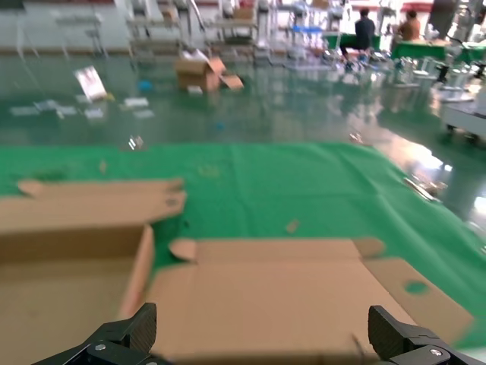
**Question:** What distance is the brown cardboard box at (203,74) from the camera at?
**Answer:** ~394.4 cm

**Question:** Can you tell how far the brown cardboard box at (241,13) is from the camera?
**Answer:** ~539.6 cm

